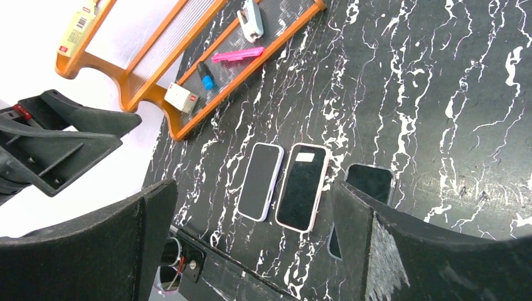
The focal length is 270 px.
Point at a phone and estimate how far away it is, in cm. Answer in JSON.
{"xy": [309, 156], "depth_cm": 48.2}
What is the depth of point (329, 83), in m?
0.51
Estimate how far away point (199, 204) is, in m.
0.65
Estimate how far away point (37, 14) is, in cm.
62.7
